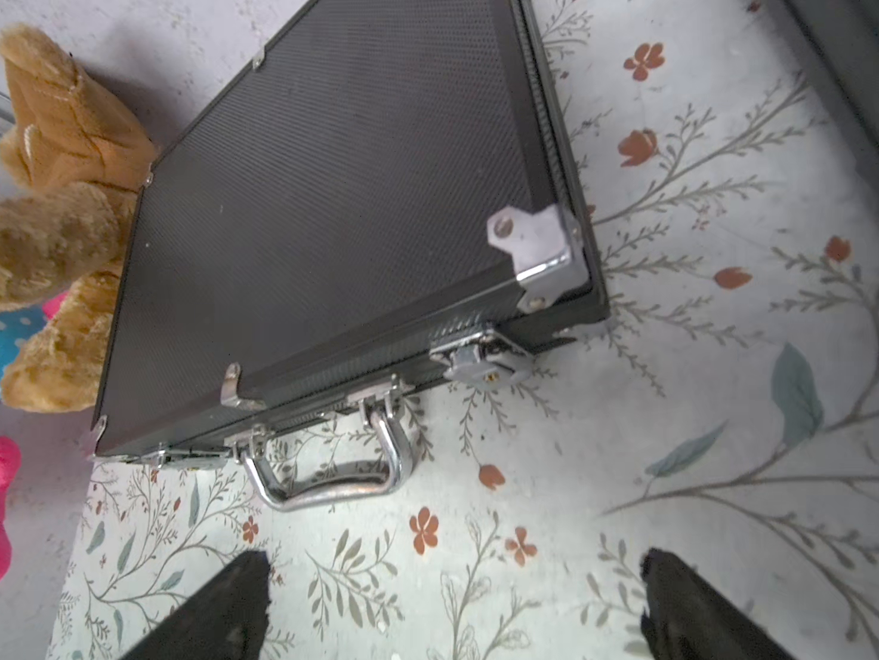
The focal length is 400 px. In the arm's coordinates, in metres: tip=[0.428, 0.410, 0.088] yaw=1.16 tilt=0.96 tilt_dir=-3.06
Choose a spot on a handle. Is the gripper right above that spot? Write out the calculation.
Handle: pixel (349, 487)
Going straight down, the gripper lands at: (559, 553)
Offset right in the image ~ -0.098 m
Offset up in the image ~ 0.022 m
Image right, in the arm's axes = (cos(yaw), sin(yaw)) = (cos(1.16), sin(1.16)) = (0.399, 0.917)
Image up, in the arm's axes = (-sin(yaw), cos(yaw)) = (-0.917, 0.399)
Move = offset right * image right + offset up * image up = -0.098 * (0.399, 0.917) + 0.022 * (-0.917, 0.399) = (-0.059, -0.081) m
Target = tip + move = (0.428, 0.410) + (-0.059, -0.081) = (0.369, 0.329) m
Distance to move = sqrt((-0.059)**2 + (-0.081)**2) = 0.100 m
Lined up (within 0.02 m)? 0.100 >= 0.02, so no
